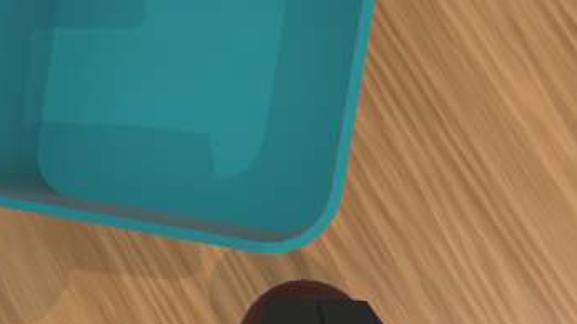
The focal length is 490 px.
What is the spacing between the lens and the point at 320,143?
169mm

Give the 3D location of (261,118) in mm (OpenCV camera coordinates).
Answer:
(-10, -15, 172)

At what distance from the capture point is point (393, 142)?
0.171 m

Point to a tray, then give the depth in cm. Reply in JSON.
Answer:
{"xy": [163, 65], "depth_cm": 17.6}

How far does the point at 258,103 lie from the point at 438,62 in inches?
2.43

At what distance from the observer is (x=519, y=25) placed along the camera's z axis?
6.73 inches

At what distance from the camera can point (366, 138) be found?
171 mm

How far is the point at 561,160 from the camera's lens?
0.546 ft

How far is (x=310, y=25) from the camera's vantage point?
0.173 metres

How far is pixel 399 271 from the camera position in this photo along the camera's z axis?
0.167 m

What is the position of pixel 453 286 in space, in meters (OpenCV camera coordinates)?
(0.055, 0.042, 0.165)

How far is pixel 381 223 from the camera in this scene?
0.169 meters
